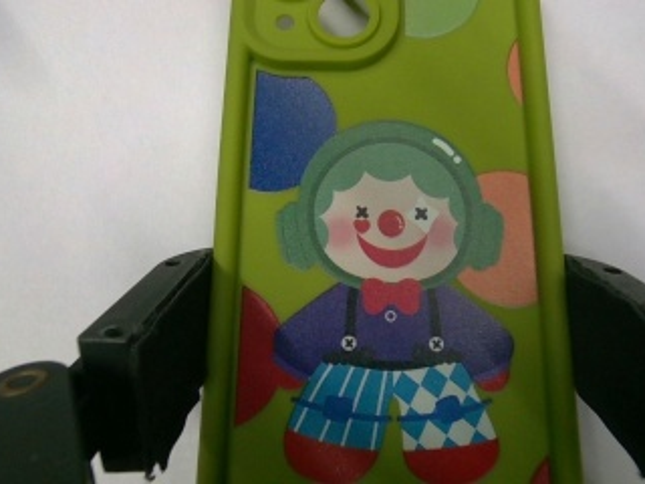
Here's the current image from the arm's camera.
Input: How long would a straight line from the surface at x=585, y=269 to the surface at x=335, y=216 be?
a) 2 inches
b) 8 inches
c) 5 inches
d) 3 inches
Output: a
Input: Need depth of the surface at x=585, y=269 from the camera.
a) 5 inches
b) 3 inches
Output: b
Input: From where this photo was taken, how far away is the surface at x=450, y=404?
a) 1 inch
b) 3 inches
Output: b
